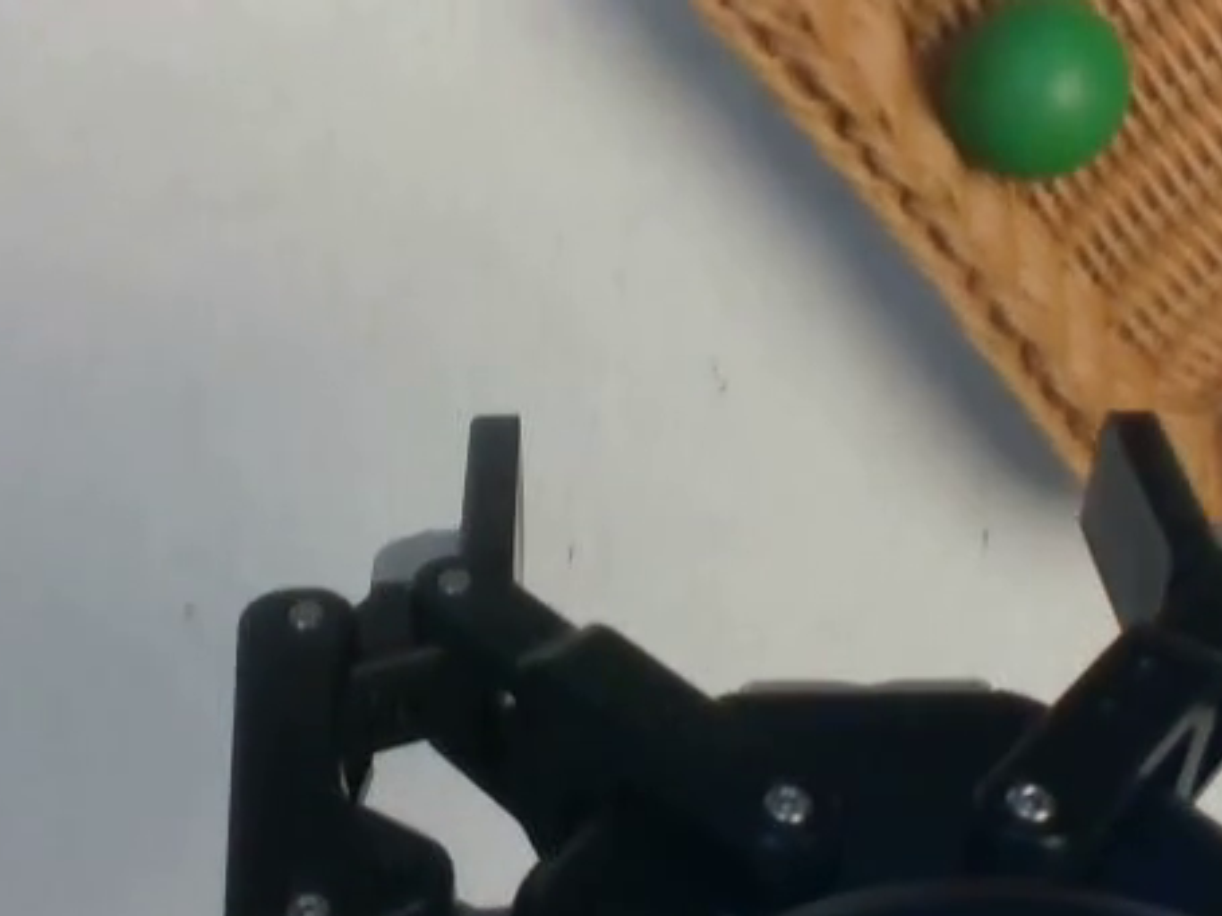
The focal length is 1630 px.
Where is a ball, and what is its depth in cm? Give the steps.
Location: (1040, 79)
Edge pixels: (941, 89), (1129, 89)
Size in the image = 1129 - 941 = 188 px
True size ~ 4.6 cm
Distance from the camera = focal length * true size / size in the image = 1630 * 4.6 / 188 = 39.9 cm
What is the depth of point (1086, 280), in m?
0.44
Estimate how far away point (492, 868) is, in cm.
53.8
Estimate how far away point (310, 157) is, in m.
0.42
